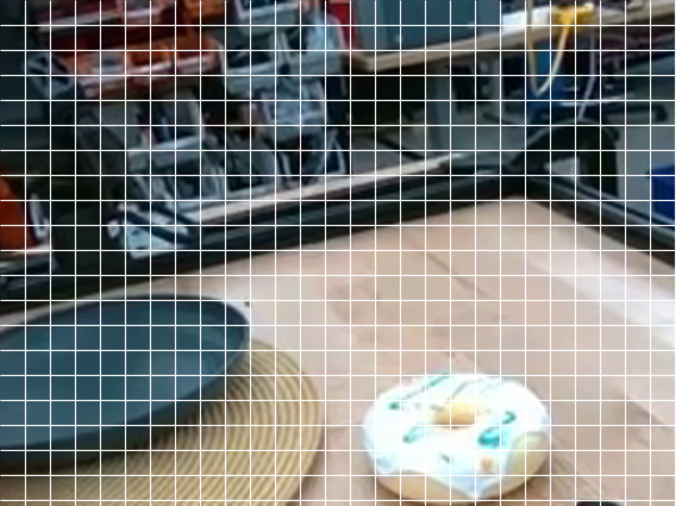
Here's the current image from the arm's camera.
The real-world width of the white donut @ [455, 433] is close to 8.0 cm.
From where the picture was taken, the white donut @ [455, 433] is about 38.9 cm away.
